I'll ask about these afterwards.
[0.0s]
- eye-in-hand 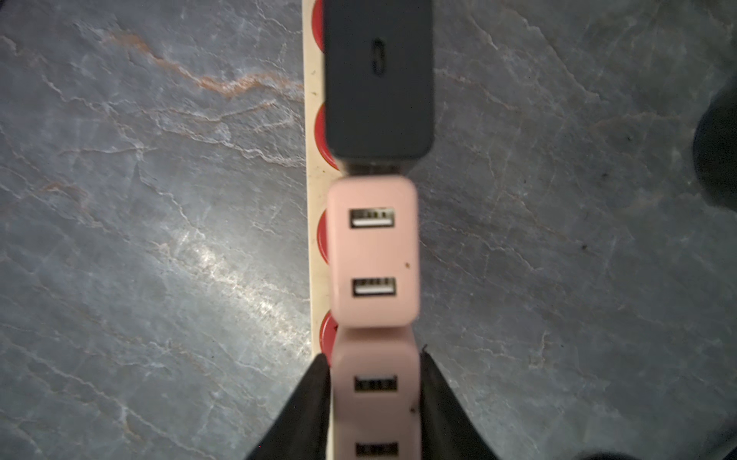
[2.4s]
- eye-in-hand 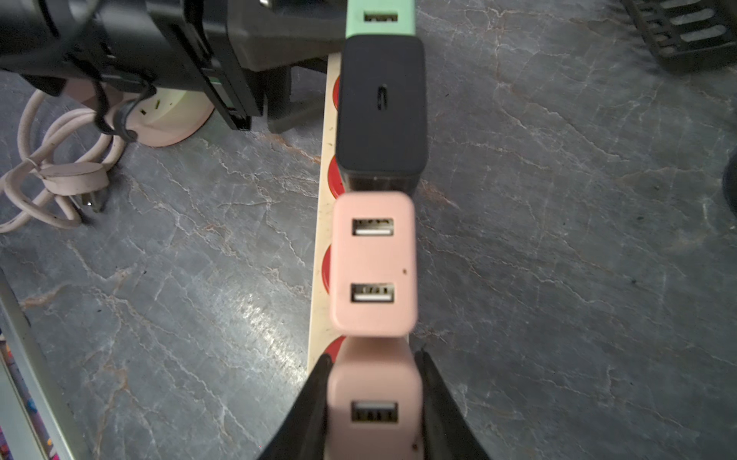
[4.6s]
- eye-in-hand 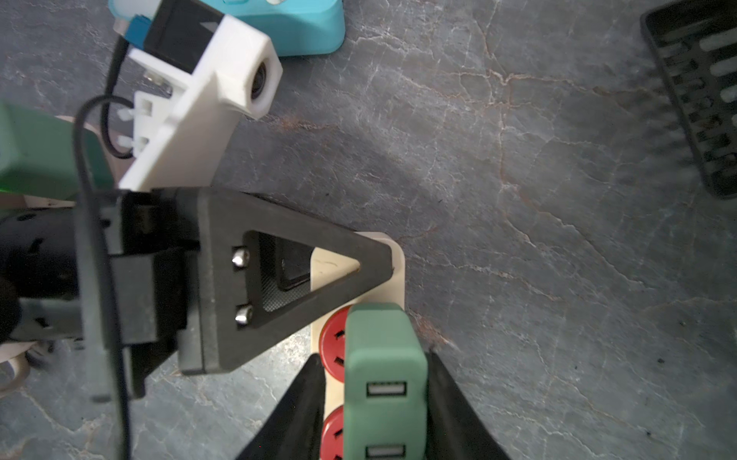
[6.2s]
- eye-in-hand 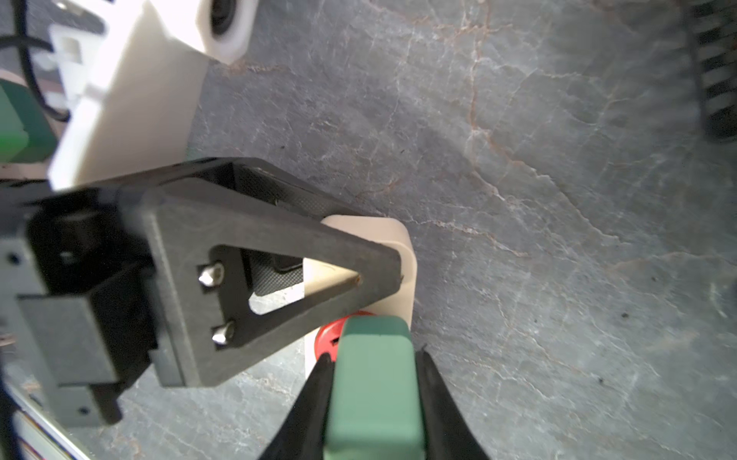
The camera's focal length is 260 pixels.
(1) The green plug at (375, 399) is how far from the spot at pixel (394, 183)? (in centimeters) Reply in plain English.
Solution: distance from the spot at pixel (394, 183) to the green plug at (375, 399) is roughly 11.0 cm
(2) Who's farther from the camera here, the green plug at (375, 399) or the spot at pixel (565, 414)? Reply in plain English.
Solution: Between the green plug at (375, 399) and the spot at pixel (565, 414), the object deeper in the scene is the spot at pixel (565, 414).
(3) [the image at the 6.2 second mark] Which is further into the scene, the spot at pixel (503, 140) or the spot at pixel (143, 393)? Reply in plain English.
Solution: Between the spot at pixel (503, 140) and the spot at pixel (143, 393), the more distant from the lens is the spot at pixel (143, 393).
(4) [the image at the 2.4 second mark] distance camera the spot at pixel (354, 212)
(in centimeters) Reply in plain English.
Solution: From where the picture was taken, the spot at pixel (354, 212) is about 7.3 cm away.
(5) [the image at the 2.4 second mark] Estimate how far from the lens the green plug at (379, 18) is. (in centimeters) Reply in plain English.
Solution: Along the camera's viewing axis, the green plug at (379, 18) is 9.4 cm out.
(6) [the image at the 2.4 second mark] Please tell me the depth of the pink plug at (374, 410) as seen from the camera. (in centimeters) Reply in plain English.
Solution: The pink plug at (374, 410) has a depth from the camera of 6.8 cm.
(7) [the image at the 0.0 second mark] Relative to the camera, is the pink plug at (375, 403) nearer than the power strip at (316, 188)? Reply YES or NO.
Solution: YES
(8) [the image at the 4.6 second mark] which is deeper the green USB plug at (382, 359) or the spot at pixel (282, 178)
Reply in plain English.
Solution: Of the pair the green USB plug at (382, 359) and the spot at pixel (282, 178), the one farther out is the spot at pixel (282, 178).
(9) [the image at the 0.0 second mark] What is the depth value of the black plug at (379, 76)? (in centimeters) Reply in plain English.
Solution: The black plug at (379, 76) appears at a camera distance of 6.8 cm.
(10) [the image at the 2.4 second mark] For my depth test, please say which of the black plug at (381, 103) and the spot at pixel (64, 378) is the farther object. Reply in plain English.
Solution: For the black plug at (381, 103) versus the spot at pixel (64, 378), the deeper object is the spot at pixel (64, 378).
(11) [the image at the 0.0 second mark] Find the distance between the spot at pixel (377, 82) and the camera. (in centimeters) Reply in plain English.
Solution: The z-distance from the camera to the spot at pixel (377, 82) is 6.8 cm.
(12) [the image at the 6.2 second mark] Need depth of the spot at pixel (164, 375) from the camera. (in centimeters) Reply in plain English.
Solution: The distance between the lens and the spot at pixel (164, 375) is 8.6 cm.
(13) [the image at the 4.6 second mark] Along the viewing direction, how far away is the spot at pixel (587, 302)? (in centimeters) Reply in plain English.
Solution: The photo places the spot at pixel (587, 302) at a depth of 16.0 cm.
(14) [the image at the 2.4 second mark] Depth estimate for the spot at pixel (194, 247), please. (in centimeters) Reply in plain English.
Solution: The photo places the spot at pixel (194, 247) at a depth of 20.8 cm.
